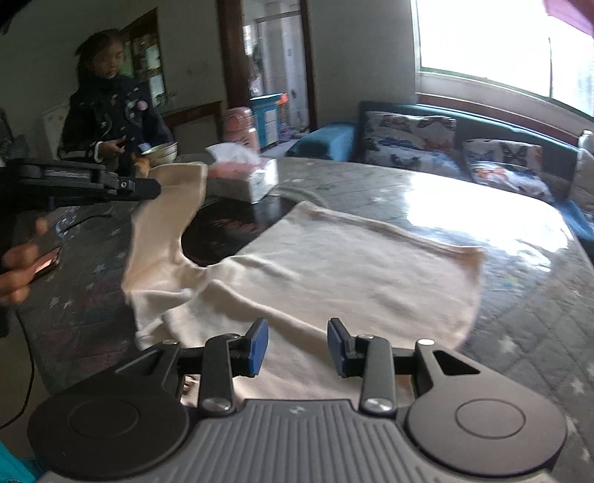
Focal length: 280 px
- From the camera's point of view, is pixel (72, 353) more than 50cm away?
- no
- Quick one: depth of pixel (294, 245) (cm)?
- Somewhere near 34.5cm.
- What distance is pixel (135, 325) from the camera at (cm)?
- It's about 25.2cm away.
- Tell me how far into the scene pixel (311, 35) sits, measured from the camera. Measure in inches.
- I'd say 60.1in.
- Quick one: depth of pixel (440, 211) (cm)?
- It's roughly 40.1cm from the lens.
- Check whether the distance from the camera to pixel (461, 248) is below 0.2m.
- no
